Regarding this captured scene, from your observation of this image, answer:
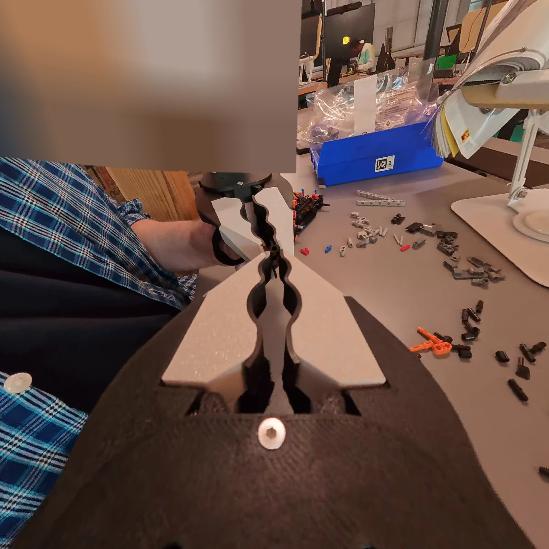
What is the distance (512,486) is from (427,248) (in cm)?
26.7

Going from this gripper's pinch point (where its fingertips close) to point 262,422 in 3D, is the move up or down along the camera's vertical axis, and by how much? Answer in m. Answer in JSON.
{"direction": "down", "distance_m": 0.048}

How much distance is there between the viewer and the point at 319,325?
81mm

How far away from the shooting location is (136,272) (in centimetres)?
31.1

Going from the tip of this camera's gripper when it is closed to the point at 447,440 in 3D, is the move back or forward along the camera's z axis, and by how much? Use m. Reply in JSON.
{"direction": "back", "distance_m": 0.100}

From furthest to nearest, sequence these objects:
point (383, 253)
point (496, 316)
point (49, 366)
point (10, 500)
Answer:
point (383, 253) → point (496, 316) → point (49, 366) → point (10, 500)

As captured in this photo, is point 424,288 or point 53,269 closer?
point 53,269

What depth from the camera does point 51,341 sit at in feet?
0.586

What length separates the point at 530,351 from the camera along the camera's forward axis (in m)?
0.208

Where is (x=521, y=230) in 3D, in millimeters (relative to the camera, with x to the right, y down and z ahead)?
(341, -60, 318)

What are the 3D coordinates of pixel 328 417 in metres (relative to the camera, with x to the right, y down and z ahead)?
(0.012, 0.032, 0.052)

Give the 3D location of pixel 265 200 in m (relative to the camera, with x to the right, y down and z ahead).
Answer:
(-0.008, -0.066, 0.205)

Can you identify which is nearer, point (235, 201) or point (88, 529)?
point (88, 529)

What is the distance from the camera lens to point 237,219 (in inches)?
7.37

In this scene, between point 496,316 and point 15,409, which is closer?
point 15,409

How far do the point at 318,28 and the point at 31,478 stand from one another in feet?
8.449

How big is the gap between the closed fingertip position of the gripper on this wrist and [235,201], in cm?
8.1

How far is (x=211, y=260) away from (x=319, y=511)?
318 millimetres

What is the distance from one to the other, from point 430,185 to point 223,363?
22.39 inches

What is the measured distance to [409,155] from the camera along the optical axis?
513 millimetres

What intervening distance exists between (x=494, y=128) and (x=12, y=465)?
0.708 meters

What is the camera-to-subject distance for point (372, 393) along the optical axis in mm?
62

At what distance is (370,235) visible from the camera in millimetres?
380

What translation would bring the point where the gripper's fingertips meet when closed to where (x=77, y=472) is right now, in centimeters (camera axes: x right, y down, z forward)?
(-4.0, 5.5, -10.6)

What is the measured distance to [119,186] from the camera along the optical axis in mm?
724

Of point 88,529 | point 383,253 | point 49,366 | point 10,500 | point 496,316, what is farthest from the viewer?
point 383,253

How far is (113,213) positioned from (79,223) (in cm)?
6.4
